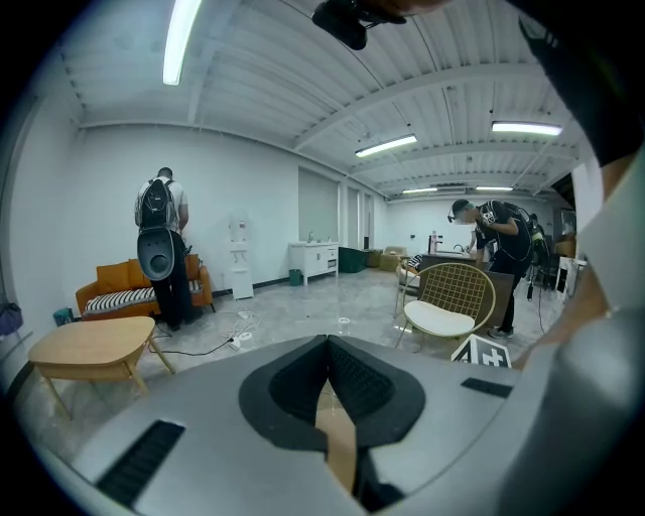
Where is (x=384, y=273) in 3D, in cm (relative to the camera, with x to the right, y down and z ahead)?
(145.3, 36.8, 367.4)

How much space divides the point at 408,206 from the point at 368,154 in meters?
2.983

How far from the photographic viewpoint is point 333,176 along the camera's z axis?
3764mm

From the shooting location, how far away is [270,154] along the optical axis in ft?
8.190

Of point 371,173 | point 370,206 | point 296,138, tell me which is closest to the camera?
point 296,138

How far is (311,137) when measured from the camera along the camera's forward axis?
2.219 metres

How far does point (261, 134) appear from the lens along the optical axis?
2.121m

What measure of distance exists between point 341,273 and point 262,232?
209.4 cm

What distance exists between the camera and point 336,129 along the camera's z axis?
7.395ft

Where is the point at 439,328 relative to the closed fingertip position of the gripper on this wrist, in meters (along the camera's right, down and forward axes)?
(0.584, 0.308, 0.538)

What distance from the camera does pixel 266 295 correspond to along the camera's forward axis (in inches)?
89.50

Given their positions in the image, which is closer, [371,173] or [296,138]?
[296,138]

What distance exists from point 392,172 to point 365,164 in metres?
0.948

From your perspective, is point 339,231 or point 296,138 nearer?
point 296,138

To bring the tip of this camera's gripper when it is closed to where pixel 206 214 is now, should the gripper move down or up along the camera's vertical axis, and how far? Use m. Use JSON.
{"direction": "up", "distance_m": 0.737}

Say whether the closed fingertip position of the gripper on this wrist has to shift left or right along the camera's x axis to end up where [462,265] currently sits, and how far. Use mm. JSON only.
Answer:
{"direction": "right", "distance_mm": 874}

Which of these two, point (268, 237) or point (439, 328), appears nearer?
point (439, 328)

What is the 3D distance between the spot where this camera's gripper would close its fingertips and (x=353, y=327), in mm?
1530

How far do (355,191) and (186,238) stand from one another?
4.464 m

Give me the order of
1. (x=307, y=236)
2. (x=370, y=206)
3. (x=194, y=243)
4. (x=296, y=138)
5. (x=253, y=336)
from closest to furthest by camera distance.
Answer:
(x=253, y=336) → (x=194, y=243) → (x=296, y=138) → (x=307, y=236) → (x=370, y=206)

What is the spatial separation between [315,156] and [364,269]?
3.111 metres

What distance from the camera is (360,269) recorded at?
3947mm

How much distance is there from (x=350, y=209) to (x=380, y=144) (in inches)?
90.05

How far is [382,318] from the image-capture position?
5.256ft

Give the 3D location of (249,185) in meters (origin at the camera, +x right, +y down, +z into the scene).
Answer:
(-1.340, -1.273, 2.333)

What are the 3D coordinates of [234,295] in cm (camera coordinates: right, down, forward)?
(-136.2, 54.5, 201.6)

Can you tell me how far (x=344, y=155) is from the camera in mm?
3212
